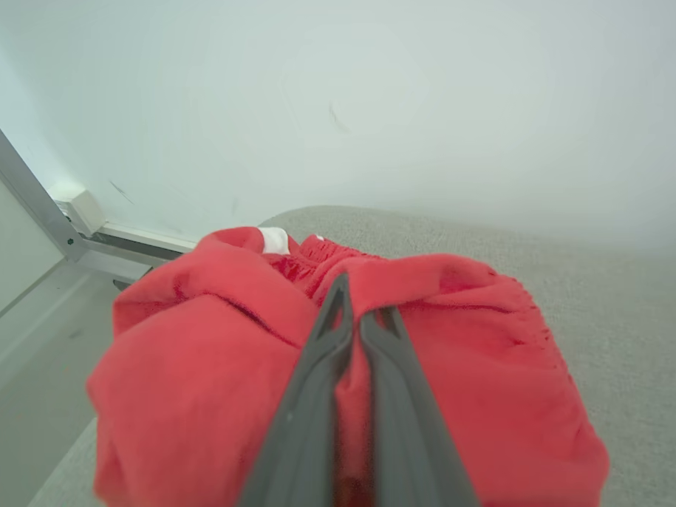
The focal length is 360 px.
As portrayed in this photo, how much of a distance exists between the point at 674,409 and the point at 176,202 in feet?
2.233

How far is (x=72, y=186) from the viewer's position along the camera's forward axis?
73.0cm

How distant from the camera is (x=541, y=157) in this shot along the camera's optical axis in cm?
38.4

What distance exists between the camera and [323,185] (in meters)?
0.507

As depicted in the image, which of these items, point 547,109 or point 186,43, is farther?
point 186,43

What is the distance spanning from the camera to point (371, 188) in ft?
1.582

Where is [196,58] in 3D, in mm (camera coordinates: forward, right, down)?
(466, -176, -244)

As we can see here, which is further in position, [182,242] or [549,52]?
[182,242]

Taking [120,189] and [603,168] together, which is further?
[120,189]

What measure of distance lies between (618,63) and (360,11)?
24.5cm

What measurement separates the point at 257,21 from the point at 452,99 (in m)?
0.232

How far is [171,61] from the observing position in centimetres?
48.2

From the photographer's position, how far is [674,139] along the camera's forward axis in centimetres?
33.0

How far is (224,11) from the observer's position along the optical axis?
1.373 feet

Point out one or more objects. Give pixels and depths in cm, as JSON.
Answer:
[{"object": "metal rail", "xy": [19, 183], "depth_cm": 65.3}]

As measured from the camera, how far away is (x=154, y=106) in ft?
1.755

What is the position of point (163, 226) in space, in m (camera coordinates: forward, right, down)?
(0.697, -0.329, -0.051)

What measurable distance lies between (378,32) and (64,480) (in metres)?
0.446
